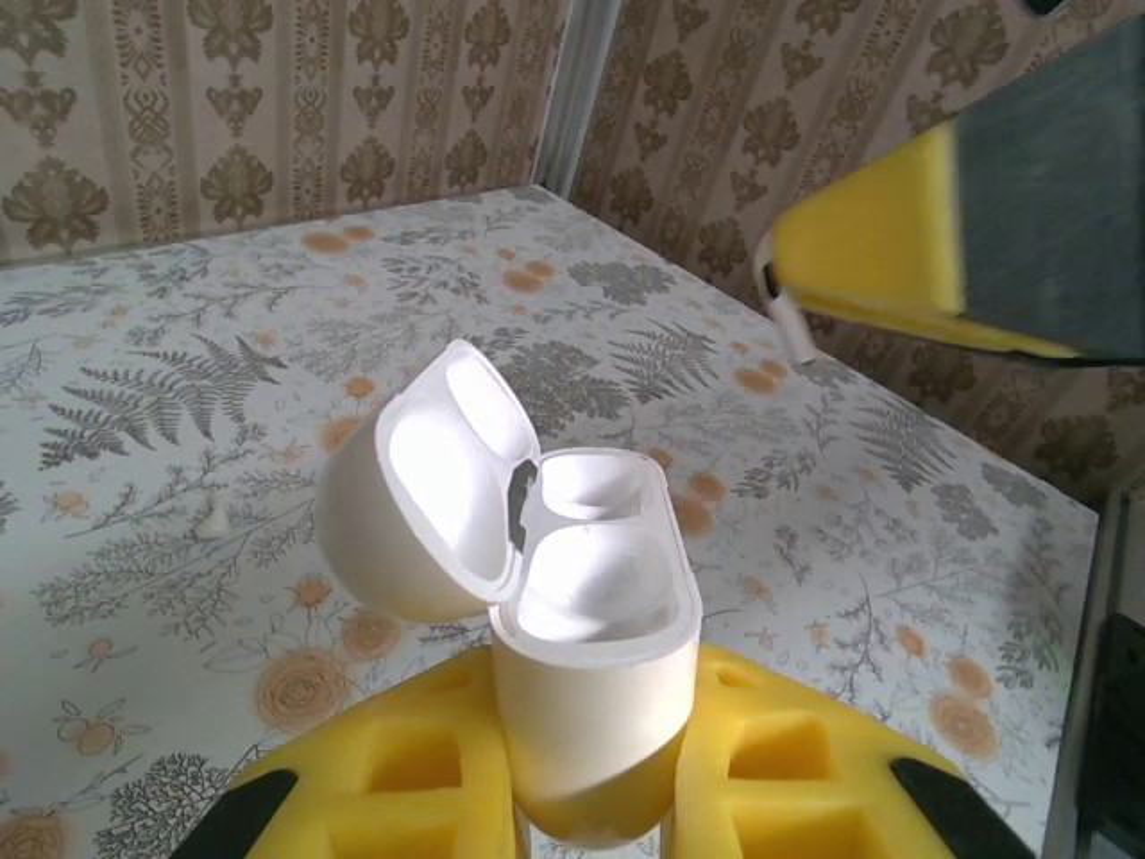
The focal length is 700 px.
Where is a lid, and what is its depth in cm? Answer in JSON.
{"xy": [423, 493], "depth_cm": 6.5}
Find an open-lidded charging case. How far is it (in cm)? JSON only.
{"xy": [566, 586], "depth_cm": 7.4}
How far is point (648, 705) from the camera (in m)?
0.063
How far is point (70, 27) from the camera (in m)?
0.469
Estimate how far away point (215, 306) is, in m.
0.512
